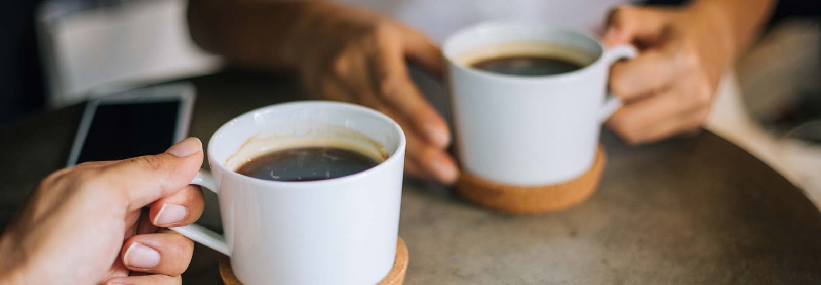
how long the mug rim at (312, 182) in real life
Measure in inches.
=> I make the mug rim at (312, 182) about 3.2 in.
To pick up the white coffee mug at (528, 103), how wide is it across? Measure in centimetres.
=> Just about 8.7 cm.
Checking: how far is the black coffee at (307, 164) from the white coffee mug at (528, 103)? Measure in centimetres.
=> The distance is about 11.4 cm.
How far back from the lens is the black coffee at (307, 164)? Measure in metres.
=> Roughly 0.413 m from the viewpoint.
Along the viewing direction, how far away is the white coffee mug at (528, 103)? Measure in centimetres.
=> The camera is 44.9 cm from the white coffee mug at (528, 103).
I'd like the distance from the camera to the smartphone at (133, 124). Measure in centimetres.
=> Looks like 54.4 cm.
